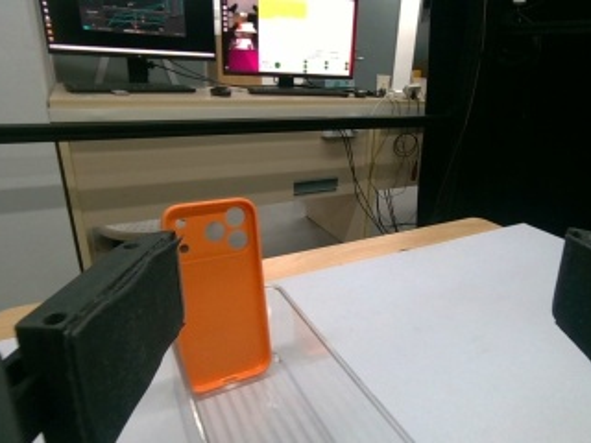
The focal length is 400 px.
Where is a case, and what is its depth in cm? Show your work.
Position in the image: (220, 292)
Endpoints: (207, 202), (229, 383)
Size in pixels = √((229 − 207)² + (383 − 202)²) = 182 px
True size ≈ 15.4 cm
Depth = focal length × true size / size in pixels = 400 × 15.4 / 182 = 33.8 cm
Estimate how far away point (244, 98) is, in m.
1.51
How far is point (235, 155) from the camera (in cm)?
153.9
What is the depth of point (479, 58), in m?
1.46
